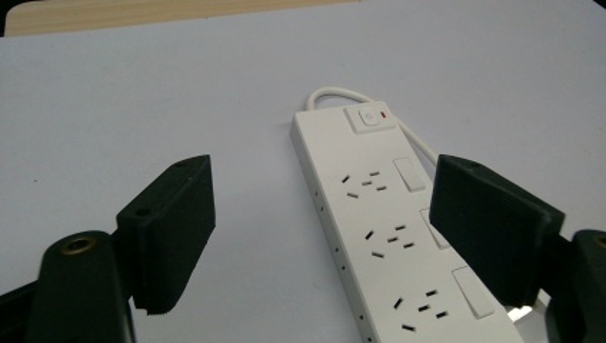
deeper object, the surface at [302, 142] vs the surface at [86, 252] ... the surface at [302, 142]
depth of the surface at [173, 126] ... 10.3 in
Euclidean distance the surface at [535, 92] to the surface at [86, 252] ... 16.9 in
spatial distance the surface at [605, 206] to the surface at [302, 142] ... 10.7 in
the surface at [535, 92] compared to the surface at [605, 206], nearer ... the surface at [605, 206]
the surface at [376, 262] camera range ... 7.7 in
